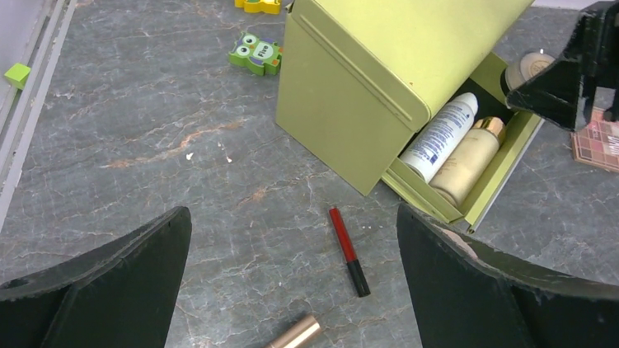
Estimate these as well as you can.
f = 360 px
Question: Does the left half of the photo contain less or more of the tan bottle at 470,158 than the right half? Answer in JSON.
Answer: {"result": "less"}

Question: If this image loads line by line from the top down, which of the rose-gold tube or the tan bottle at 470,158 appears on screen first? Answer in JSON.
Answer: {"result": "the tan bottle"}

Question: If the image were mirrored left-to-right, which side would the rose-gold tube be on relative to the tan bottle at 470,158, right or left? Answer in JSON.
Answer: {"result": "right"}

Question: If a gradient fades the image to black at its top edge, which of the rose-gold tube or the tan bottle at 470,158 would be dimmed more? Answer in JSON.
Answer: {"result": "the tan bottle"}

